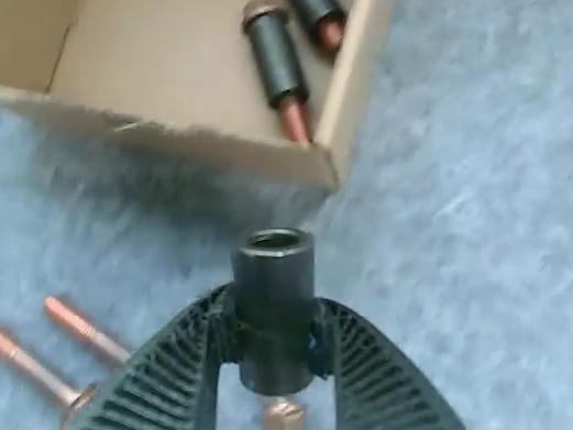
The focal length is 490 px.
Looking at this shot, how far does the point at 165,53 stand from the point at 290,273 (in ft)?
0.524

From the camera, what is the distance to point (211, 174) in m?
0.213

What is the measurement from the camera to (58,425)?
0.667ft

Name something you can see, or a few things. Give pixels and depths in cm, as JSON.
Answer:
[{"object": "black sleeve", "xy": [275, 302], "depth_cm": 10.8}]

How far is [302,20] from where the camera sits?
20.5 cm

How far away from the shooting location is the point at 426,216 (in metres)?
0.190

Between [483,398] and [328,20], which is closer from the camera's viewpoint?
[483,398]

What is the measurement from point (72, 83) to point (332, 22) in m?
0.125

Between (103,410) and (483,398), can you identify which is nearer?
(103,410)

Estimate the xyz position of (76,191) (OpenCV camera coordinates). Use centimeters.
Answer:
(-9.3, -1.0, 22.5)

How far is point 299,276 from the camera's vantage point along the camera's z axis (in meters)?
0.108

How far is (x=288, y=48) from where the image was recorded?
19.9cm

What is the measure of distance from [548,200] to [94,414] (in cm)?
16.7

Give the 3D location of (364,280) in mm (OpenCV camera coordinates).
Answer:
(30, 25, 190)

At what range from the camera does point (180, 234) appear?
21.0cm

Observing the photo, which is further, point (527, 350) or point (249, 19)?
point (249, 19)

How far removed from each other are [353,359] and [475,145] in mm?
123

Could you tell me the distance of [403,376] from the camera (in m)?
0.093
